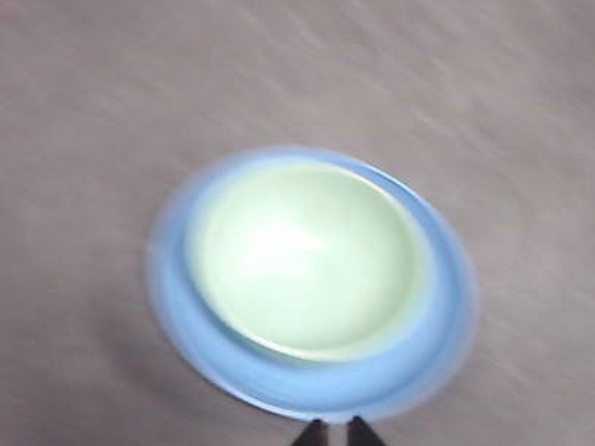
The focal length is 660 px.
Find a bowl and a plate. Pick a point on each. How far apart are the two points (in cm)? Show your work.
Bowl: at (310, 261), depth ≈ 44.3 cm
Plate: at (443, 353), depth ≈ 42.4 cm
Gap in the image plane ≈ 10.4 cm
Depth gap = 44.3 − 42.4 = 1.9 cm
Distance = √(gap in the image plane² + depth gap²) = √(10.4² + 1.9²) = 10.6 cm
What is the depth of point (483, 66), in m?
0.59
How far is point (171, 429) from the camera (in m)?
0.38
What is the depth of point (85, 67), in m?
0.53
